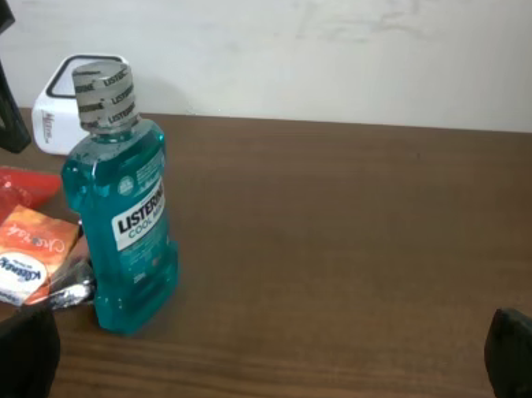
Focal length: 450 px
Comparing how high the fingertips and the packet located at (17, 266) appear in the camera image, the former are lower.
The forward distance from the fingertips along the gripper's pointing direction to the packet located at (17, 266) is 17.8 centimeters.
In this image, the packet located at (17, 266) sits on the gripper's left.
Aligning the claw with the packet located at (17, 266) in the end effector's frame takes 17.7 centimeters to the left and 11.8 centimeters down.
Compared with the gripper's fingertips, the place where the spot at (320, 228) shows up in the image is higher.
